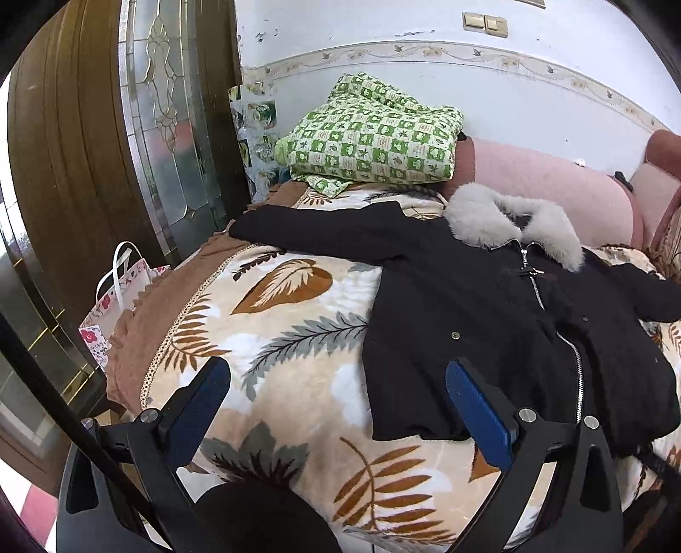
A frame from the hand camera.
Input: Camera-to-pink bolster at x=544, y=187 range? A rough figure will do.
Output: About 55 cm from the camera.
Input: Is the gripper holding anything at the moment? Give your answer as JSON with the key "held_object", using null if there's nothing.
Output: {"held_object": null}
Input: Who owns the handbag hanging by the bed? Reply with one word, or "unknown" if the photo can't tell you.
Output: Unknown
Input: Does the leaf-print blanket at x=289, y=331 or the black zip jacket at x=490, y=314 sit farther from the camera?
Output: The leaf-print blanket sits farther back.
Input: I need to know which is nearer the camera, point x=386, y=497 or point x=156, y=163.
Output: Point x=386, y=497 is closer.
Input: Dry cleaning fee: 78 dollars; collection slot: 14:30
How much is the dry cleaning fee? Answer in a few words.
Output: 78 dollars
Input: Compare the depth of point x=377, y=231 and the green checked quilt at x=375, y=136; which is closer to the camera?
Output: Point x=377, y=231.
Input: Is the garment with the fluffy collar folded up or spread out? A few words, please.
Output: Spread out flat
